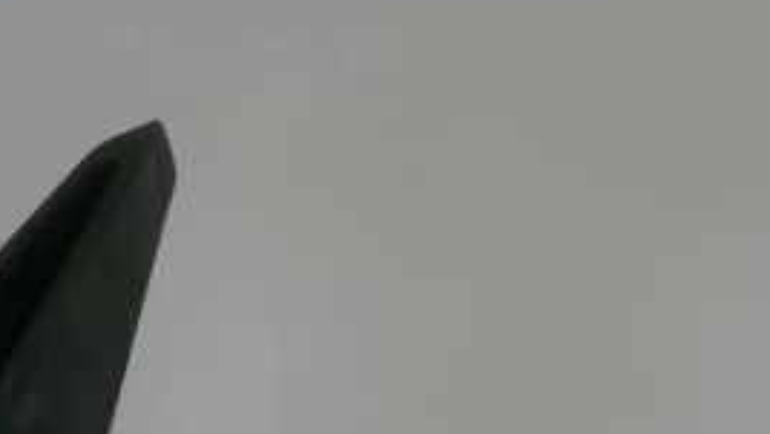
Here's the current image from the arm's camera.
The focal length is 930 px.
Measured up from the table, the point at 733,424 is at 0.0 inches.
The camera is 9.0 inches above the table.
